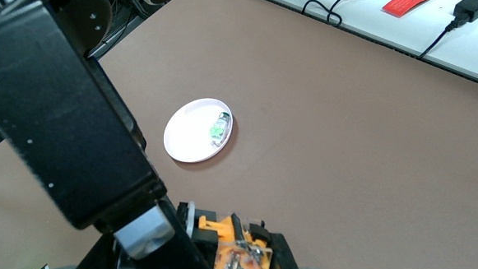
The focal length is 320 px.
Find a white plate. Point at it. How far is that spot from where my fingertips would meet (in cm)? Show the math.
Where the fingertips would meet: at (195, 247), depth: about 16.4 cm
White plate: at (187, 144), depth: about 79.0 cm
Ahead = object depth - fingertip depth = 79.0 - 16.4 = 62.6 cm
Right of the fingertips: about -6.0 cm
Down from the fingertips: about -2.7 cm
Distance = sqrt(ahead^2 + right^2 + down^2) = sqrt(62.6^2 + (-6.0)^2 + (-2.7)^2) = 62.9 cm
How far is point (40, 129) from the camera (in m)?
0.106
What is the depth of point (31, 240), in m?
0.815
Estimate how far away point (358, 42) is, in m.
0.771
